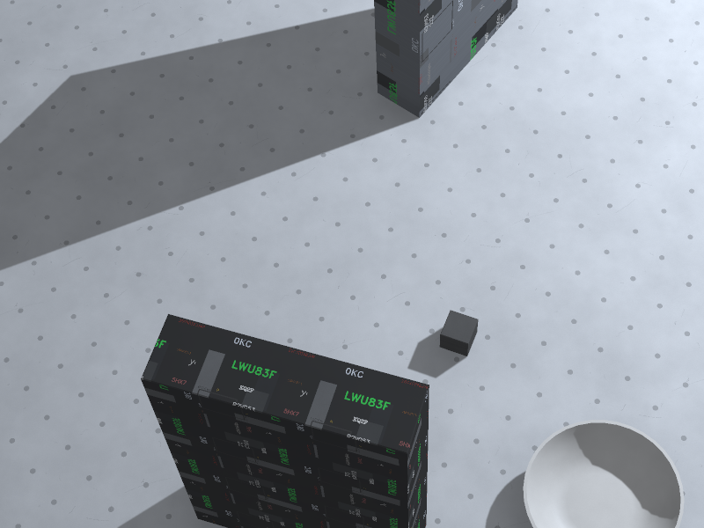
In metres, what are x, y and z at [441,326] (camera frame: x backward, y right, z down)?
(-1.383, 0.087, 0.061)

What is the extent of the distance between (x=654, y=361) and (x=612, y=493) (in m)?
0.143

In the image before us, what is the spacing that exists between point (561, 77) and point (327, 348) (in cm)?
40.2

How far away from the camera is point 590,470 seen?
130.2cm

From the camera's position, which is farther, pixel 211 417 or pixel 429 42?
pixel 429 42

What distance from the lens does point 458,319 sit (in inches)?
53.34

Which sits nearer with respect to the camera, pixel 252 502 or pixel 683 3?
pixel 252 502

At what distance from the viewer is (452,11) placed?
1.416 metres

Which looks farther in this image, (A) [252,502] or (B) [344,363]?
(A) [252,502]

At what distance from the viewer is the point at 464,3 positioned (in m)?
1.430

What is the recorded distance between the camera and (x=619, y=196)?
1.447 metres

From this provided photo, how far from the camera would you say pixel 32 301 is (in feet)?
4.640

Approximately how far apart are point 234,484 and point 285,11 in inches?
24.22

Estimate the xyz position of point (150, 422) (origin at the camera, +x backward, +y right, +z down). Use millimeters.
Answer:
(-1346, -191, 150)

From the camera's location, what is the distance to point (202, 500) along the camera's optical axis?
48.88 inches

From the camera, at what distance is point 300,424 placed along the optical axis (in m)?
1.007

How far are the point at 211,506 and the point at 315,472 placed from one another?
0.198 m
